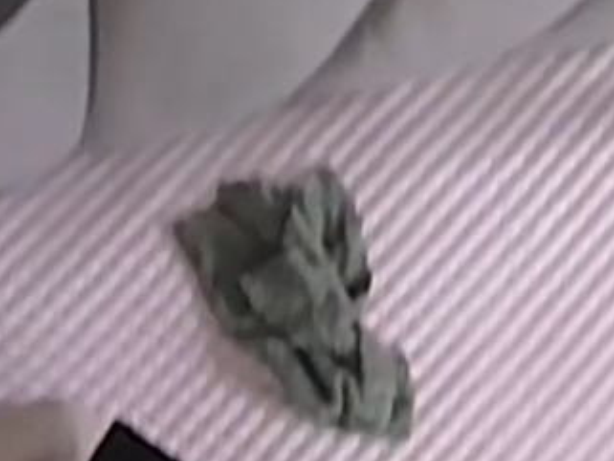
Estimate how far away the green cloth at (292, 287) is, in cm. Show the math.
Endpoints: (253, 178), (374, 438)
Physical size ≈ 19.6 cm
Size in pixels = √((374 − 253)² + (438 − 178)²) = 287 px
Focal length ≈ 1350 px
Distance = focal length × physical size / size in pixels = 1350 × 19.6 / 287 = 92.2 cm
